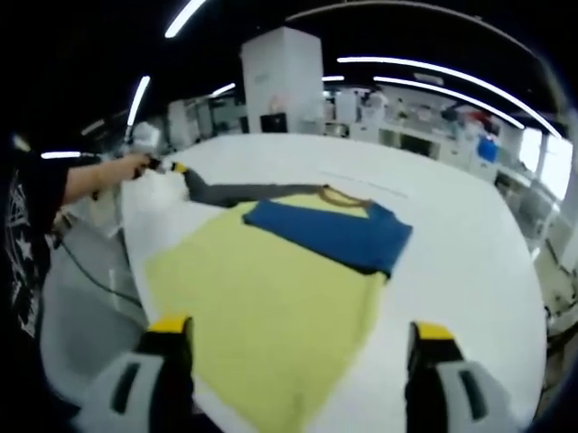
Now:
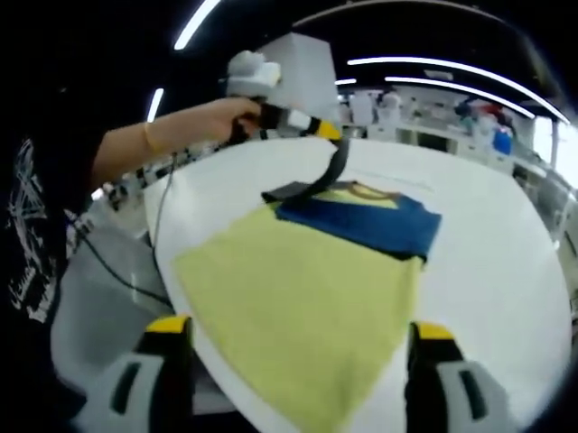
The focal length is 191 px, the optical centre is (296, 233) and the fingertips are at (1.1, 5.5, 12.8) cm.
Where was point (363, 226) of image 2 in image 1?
[329, 236]
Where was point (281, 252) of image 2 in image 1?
[245, 260]
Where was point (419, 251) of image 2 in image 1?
[383, 266]
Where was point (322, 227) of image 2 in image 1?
[288, 235]
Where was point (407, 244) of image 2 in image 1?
[372, 257]
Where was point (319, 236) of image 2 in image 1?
[284, 245]
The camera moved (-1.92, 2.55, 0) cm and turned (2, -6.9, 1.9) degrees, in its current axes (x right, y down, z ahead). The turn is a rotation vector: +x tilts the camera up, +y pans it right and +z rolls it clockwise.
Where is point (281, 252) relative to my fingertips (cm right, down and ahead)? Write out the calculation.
In image 1: (245, 260)
Lens distortion: too large to triangulate
Estimated depth ≈ 29.6 cm
Right of the camera = (x - centre x) · depth / focal length = (281 - 296) · 29.6 / 191 = -2.3 cm
Down from the camera = (y - centre y) · depth / focal length = (252 - 233) · 29.6 / 191 = 2.9 cm
Offset = (right, down, depth) - fingertips = (-2.3, 2.9, 29.6) - (1.1, 5.5, 12.8) = (-3.4, -2.6, 16.8) cm
Between the fingers? no
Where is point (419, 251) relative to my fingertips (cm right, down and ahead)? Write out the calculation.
In image 1: (383, 266)
Lens distortion: large, but it has little effect on this depth
With the camera's turn undone = (383, 266) rotated by (-2, 6.9, -1.9) degrees = (415, 272)
Disparity in y = 272 - 251 = 21 px
Pixels from centre = 272 - 233 = 39 px
Depth = (focal length · move down - pixels from centre · move ahead) / disparity = (191 · 2.55 - 39 · 0) / 21 = (487.05 - 0) / 21 = 487.05 / 21 = 23.2 cm
Right of the camera ≈ 17.7 cm
Down from the camera ≈ 2.6 cm
Offset = (right, down, depth) - fingertips = (17.7, 2.6, 23.2) - (1.1, 5.5, 12.8) = (16.6, -2.9, 10.4) cm
Between the fingers? no
